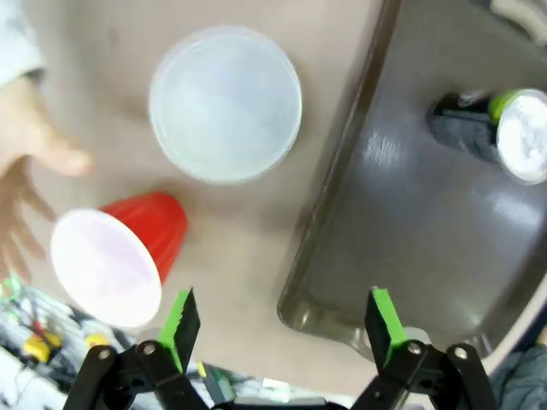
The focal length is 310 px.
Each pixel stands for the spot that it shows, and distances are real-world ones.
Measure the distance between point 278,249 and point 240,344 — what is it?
0.451 ft

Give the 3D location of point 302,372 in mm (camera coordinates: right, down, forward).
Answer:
(36, 202, 353)

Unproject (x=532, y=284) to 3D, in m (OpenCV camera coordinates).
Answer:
(0.297, 0.084, 0.261)

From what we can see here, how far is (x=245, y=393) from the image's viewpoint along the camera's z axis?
58.2cm

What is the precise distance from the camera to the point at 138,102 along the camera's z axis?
260 millimetres

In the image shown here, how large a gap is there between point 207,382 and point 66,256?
433mm

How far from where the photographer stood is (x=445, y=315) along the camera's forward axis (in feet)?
0.989

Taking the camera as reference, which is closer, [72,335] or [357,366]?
[357,366]

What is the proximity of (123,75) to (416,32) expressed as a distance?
26.8cm

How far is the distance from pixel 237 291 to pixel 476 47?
339mm

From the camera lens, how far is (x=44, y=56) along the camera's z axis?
0.810ft

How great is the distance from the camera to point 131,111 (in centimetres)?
26.3

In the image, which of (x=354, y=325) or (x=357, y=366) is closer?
(x=354, y=325)

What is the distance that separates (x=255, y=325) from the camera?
0.332 m

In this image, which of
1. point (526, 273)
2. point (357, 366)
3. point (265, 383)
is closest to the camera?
point (526, 273)

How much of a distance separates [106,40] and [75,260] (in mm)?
210

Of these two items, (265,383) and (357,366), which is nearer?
(357,366)

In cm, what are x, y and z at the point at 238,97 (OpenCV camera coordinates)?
(-3.0, -9.7, 25.1)

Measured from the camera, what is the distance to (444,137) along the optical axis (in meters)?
0.212

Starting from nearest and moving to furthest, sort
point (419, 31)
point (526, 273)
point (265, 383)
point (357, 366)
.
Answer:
point (419, 31) < point (526, 273) < point (357, 366) < point (265, 383)

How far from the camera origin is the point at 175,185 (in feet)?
0.934

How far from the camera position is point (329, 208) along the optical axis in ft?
0.889

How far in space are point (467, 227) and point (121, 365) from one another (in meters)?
0.301
